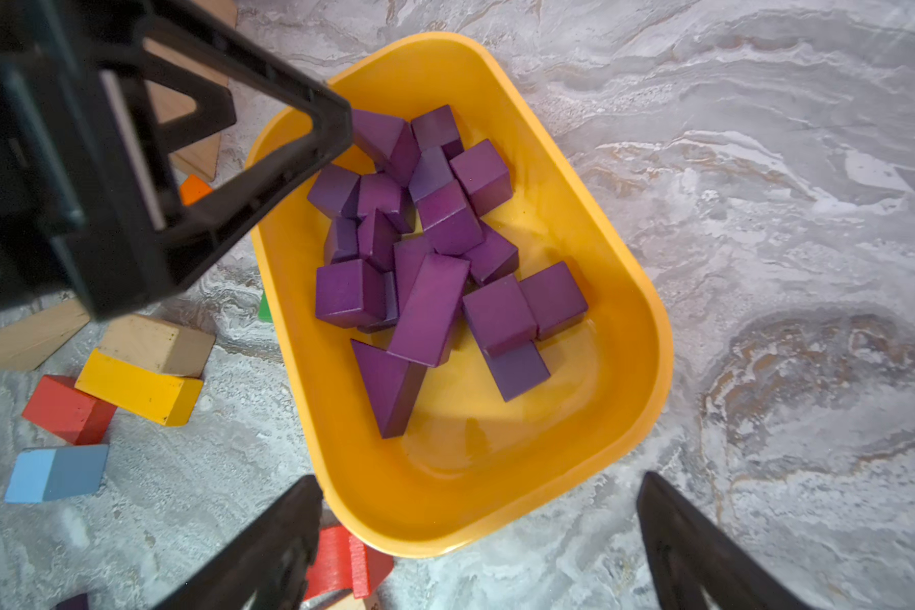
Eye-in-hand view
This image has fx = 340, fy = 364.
Question: After releasing the purple brick @ (481, 171), which way in the camera image should the wrist move to get to the red block @ (83, 413), right or left?
Options: right | left
Answer: left

Question: In the camera's view, should the gripper head left or right to get from the purple brick @ (481, 171) to the red block @ (83, 413)?
Options: right | left
Answer: left

Question: If you slide a sheet of paper down over the printed photo from its top edge, which of the purple brick @ (481, 171) or the red block @ (83, 413) gets hidden first?
Options: the purple brick | the red block
Answer: the purple brick

